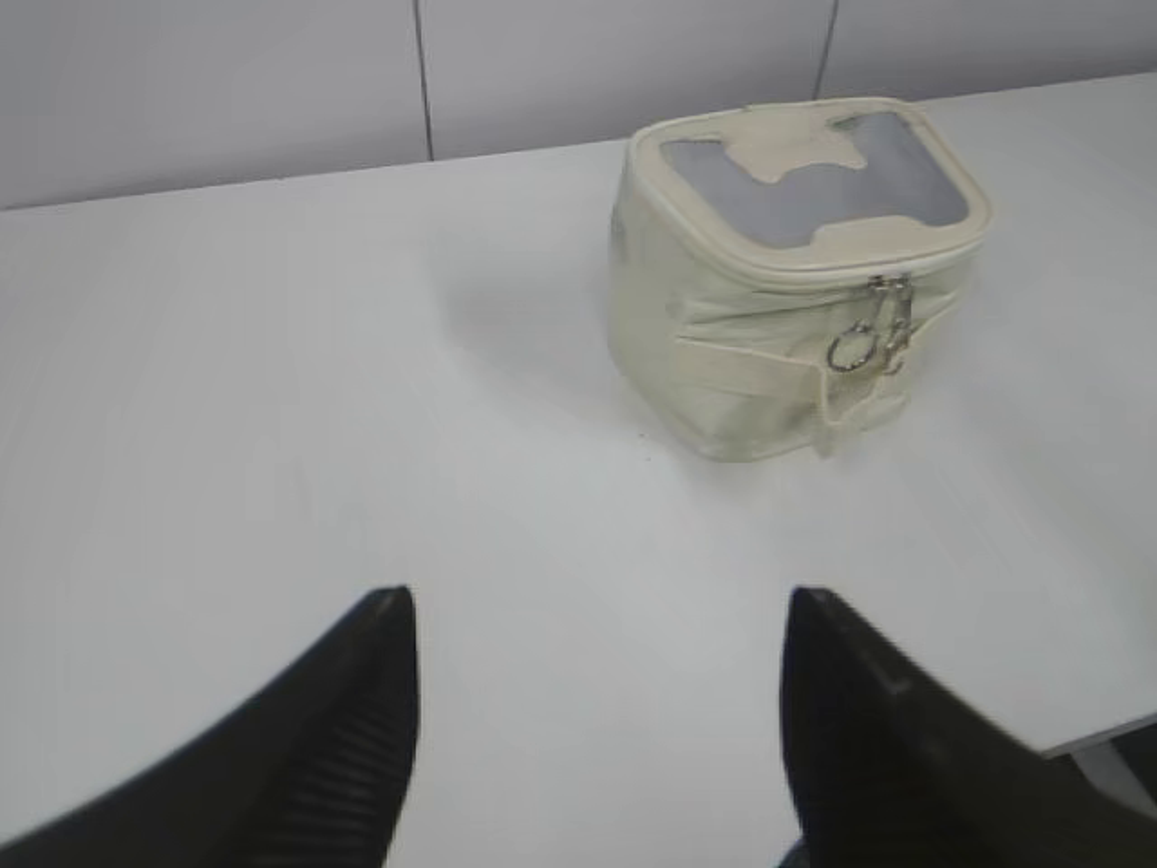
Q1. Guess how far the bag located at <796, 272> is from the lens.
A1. 0.397m

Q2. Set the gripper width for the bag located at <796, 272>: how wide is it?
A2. 0.192m

